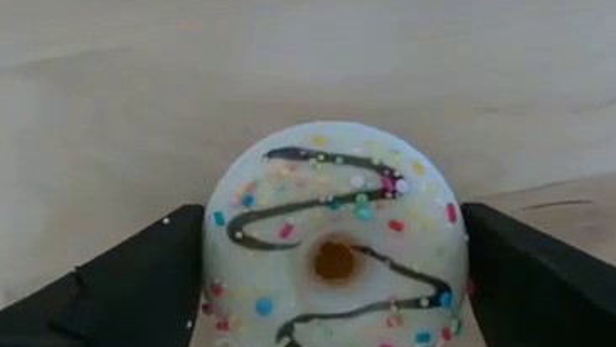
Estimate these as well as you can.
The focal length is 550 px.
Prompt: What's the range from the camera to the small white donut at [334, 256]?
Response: 0.091 metres

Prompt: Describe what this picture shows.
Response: A close view shows a pale iced donut with dark drizzle and colourful sprinkles between two black gripper fingers, above a light wood-grain surface.

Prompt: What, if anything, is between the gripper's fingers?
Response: A donut with pale icing, dark zigzag lines and colourful sprinkles is between the fingers.

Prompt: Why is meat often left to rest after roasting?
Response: Resting helps the meat hold on to more of its juices when it is cut.

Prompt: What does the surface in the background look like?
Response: It looks like a pale surface with a light wood grain.

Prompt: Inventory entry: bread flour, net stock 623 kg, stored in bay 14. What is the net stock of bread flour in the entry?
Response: The net stock of bread flour is 623 kg.

